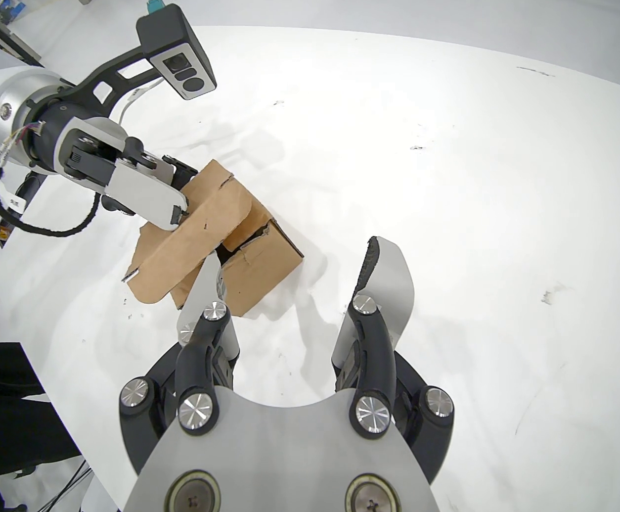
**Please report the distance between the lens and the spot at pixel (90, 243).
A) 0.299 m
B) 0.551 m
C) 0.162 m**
A

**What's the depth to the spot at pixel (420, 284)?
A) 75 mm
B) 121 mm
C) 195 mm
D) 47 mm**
C

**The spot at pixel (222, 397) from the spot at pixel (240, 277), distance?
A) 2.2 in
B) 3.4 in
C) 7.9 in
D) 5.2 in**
D

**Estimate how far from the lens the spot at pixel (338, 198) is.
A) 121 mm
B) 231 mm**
B

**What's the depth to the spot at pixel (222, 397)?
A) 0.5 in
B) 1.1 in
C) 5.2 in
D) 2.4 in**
D

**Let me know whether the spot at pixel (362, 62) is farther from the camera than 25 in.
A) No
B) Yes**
A

